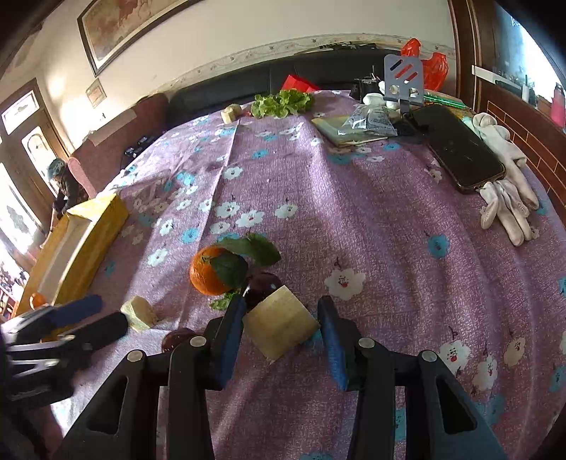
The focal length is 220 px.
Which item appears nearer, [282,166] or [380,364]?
[380,364]

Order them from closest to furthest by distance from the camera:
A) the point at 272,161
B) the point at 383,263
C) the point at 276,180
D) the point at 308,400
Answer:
the point at 308,400, the point at 383,263, the point at 276,180, the point at 272,161

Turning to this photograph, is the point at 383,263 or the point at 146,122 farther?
the point at 146,122

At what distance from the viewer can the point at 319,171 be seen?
0.206 m

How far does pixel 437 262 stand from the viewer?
0.127 metres

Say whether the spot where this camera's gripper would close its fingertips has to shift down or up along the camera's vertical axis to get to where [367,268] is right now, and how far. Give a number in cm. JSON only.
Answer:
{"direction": "up", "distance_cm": 2.0}

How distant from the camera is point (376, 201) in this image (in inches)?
6.97

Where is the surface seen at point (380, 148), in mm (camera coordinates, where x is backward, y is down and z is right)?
(-229, -118, 124)

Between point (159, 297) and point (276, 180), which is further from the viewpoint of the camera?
point (276, 180)

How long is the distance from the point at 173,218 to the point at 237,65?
1564 mm

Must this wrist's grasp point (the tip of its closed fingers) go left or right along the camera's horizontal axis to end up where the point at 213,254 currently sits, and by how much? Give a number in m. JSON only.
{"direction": "left", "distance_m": 0.047}

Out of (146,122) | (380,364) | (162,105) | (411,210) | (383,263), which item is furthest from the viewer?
(162,105)

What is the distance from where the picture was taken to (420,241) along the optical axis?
0.140 metres

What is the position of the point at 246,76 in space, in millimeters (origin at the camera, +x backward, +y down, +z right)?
(-1064, -1066, -211)

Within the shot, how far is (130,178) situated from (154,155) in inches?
3.51

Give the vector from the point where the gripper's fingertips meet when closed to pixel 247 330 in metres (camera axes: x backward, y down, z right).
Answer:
(0.023, 0.008, -0.018)

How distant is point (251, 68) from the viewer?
3.443ft

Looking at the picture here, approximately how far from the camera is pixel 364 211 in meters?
0.162

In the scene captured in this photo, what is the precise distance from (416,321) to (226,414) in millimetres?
129

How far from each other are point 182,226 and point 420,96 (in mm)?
347

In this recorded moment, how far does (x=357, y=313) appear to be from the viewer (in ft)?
0.402

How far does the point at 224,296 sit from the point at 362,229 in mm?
114

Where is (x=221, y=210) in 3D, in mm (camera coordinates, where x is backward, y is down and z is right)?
(-221, -35, -61)

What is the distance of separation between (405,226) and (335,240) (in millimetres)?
60

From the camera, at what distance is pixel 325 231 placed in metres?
0.171

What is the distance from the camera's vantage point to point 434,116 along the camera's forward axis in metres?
0.203

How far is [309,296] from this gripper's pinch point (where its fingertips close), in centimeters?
2.1
